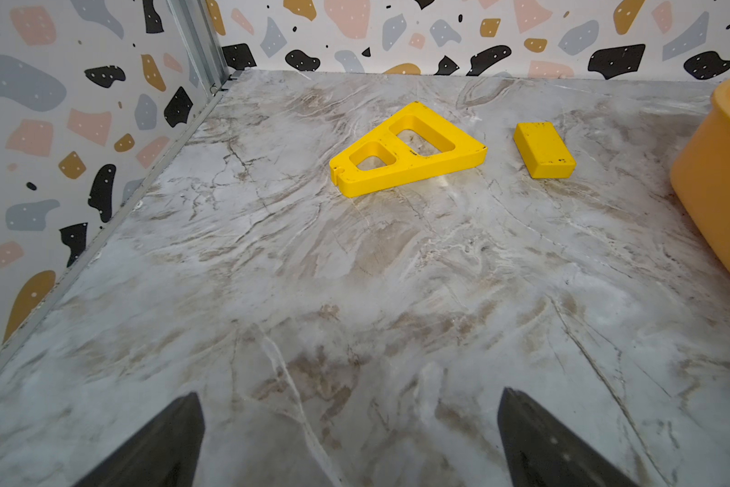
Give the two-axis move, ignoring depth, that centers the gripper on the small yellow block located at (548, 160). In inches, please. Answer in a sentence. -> The gripper is lined up with the small yellow block located at (548, 160) once it moves 6.4 in right and 1.0 in up.
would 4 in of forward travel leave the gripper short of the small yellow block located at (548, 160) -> yep
